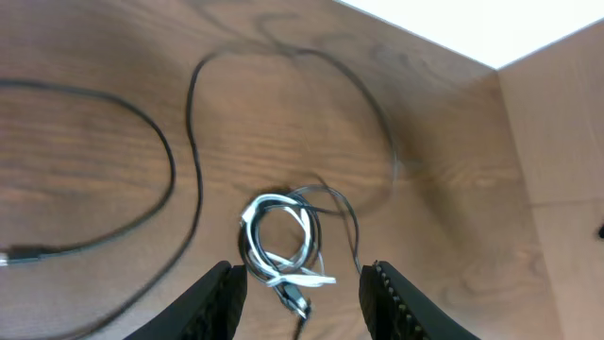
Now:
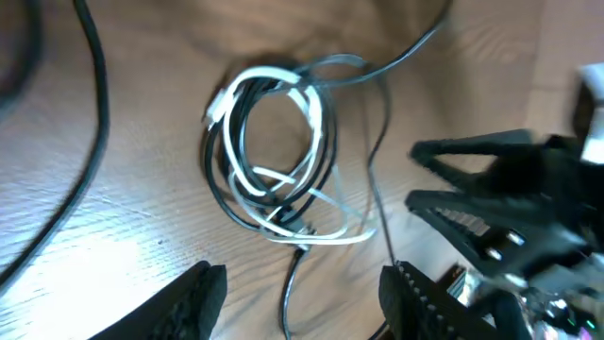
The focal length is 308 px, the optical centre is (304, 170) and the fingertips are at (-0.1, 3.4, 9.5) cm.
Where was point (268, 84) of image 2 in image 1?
[273, 203]
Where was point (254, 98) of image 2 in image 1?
[264, 210]
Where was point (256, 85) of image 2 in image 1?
[265, 203]
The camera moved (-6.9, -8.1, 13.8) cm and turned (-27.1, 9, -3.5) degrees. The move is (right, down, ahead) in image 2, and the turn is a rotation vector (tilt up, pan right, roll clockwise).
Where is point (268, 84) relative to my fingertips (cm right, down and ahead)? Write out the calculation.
In image 1: (273, 203)
Lens distortion: small
Corrected for the turn = (273, 203) rotated by (27.1, -9, 3.5) degrees = (221, 46)
Shift in x = 221 - 268 = -47 px
Pixels from centre = 221 - 304 = -83 px
Depth = (focal length * move right - pixels from centre * move ahead) / shift = (308 * (-6.9) - (-83) * 13.8) / (-47) = (-2125.2 - (-1145.4)) / (-47) = -979.8 / (-47) = 20.8 cm
Right of the camera = (x - centre x) * depth / focal length = (268 - 304) * 20.8 / 308 = -2.4 cm
Down from the camera = (y - centre y) * depth / focal length = (84 - 170) * 20.8 / 308 = -5.8 cm
From the fingertips = (right, down, depth) - fingertips = (-2.4, -5.8, 20.8) - (-0.1, 3.4, 9.5) = (-2.3, -9.2, 11.3) cm
If I closed now, would that point be between the fingertips? no
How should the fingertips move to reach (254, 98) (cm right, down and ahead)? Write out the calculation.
In image 1: (264, 210)
Lens distortion: small
Corrected for the turn = (264, 210) rotated by (27.1, -9, 3.5) degrees = (211, 54)
Shift in y = 54 - 98 = -44 px
Pixels from centre = 54 - 170 = -116 px
Depth = (focal length * move down - pixels from centre * move ahead) / shift = (308 * (-8.1) - (-116) * 13.8) / (-44) = (-2494.8 - (-1600.8)) / (-44) = -894 / (-44) = 20.3 cm
Right of the camera = (x - centre x) * depth / focal length = (254 - 304) * 20.3 / 308 = -3.3 cm
Down from the camera = (y - centre y) * depth / focal length = (98 - 170) * 20.3 / 308 = -4.7 cm
From the fingertips = (right, down, depth) - fingertips = (-3.3, -4.7, 20.3) - (-0.1, 3.4, 9.5) = (-3.2, -8.1, 10.8) cm
If I closed now, would that point be between the fingertips? no
